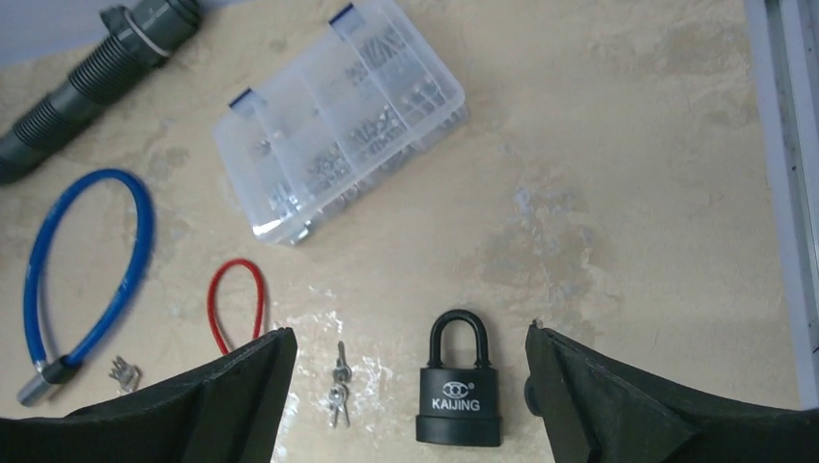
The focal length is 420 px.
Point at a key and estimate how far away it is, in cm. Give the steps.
Pixel: (342, 373)
Edge pixels: (341, 341), (341, 383)
Size in pixels = 383 - 341 = 42 px
Physical size ≈ 3.2 cm
Depth = focal length * physical size / size in pixels = 420 * 3.2 / 42 = 32.0 cm
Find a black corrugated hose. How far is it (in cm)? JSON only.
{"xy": [152, 28], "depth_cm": 44.9}
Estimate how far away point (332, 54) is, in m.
0.355
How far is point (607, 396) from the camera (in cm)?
8.7
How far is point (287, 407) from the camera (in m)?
0.342
